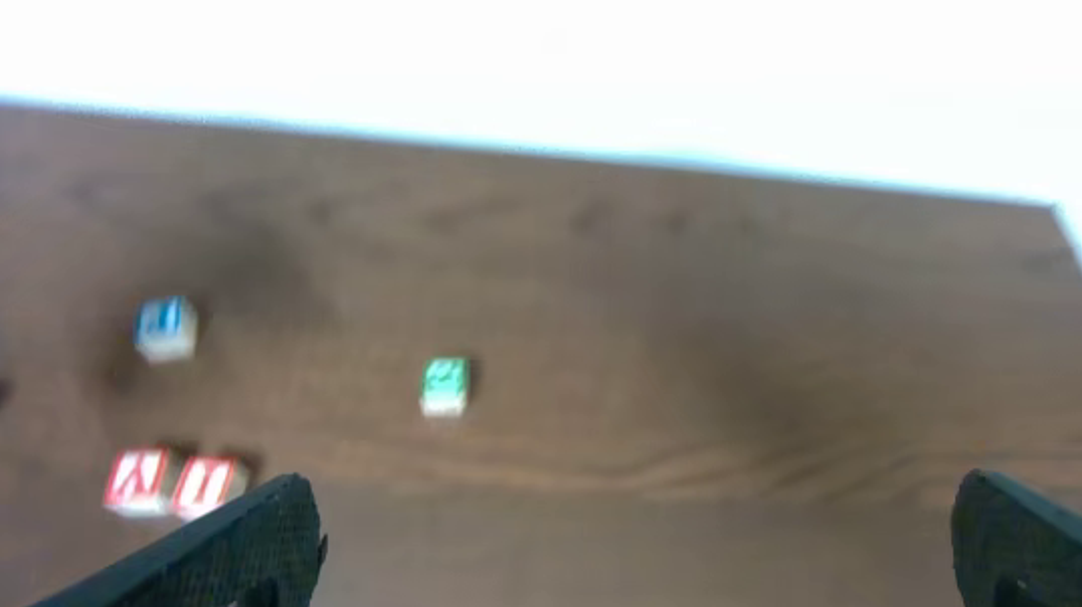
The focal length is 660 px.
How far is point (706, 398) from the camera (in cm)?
54.7
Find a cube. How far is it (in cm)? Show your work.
Pixel: (169, 318)
Endpoints: (165, 298), (165, 360)
Size in pixels = 360 - 298 = 62 px
Real size: about 4.8 cm
Depth = focal length * real size / size in pixels = 660 * 4.8 / 62 = 51.1 cm
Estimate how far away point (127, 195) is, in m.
0.57
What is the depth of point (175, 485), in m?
0.44
